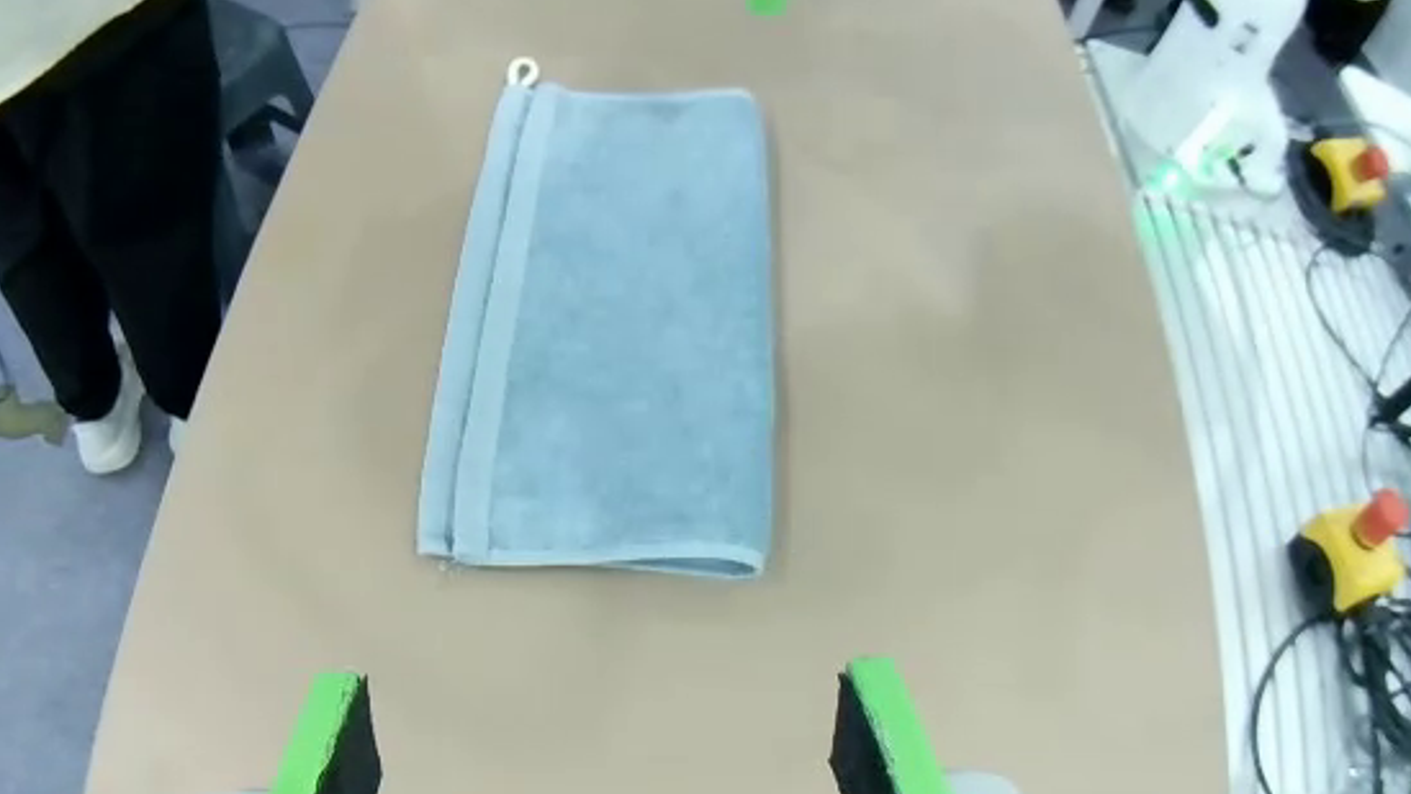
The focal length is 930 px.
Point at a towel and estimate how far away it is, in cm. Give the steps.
Position in the image: (602, 389)
Endpoints: (449, 320), (772, 335)
Size in pixels = √((772 − 449)² + (335 − 320)²) = 323 px
Physical size ≈ 18.2 cm
Depth = focal length × physical size ÷ size in pixels = 930 × 18.2 ÷ 323 = 52.4 cm
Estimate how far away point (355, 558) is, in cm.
45.4
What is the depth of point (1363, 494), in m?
0.654
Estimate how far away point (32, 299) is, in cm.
104.1
